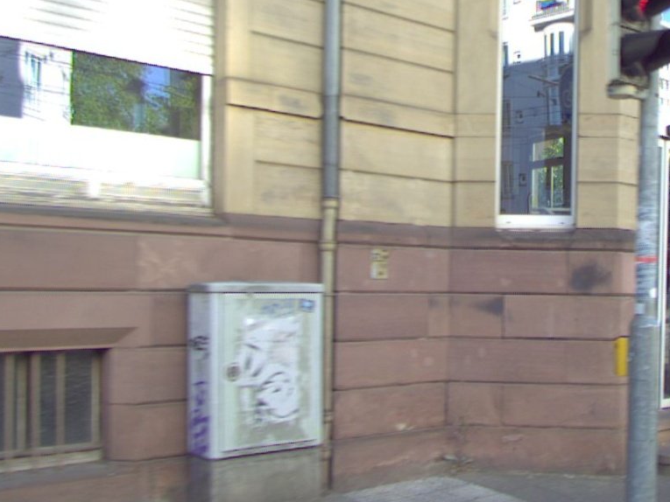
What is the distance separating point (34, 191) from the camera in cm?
513

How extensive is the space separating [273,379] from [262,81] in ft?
6.12

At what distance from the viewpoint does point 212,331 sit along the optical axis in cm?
501

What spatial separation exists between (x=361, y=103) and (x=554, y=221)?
177 centimetres

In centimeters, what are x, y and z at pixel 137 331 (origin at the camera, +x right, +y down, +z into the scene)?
(-113, 45, 515)

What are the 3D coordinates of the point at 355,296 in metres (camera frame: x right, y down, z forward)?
(0.15, 0.29, 5.91)

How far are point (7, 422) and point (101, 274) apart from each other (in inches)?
37.4

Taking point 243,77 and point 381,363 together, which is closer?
point 243,77

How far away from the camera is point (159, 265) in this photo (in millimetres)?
5233

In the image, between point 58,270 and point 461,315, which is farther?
point 461,315

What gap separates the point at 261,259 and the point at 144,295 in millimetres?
811

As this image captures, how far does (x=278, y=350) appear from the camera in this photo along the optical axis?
17.2 ft

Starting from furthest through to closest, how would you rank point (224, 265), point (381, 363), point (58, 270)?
point (381, 363)
point (224, 265)
point (58, 270)

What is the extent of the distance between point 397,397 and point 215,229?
176 cm

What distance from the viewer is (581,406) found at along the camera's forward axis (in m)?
6.21

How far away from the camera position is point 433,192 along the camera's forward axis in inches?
253

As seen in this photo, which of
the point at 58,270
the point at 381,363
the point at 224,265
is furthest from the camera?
the point at 381,363

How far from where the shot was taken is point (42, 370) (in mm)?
5162

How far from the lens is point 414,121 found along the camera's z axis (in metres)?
6.29

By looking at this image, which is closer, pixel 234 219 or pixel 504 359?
pixel 234 219

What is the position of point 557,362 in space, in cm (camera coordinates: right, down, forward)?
(165, 79, 626)

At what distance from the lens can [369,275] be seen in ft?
19.6

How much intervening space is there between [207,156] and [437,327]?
2.03 metres
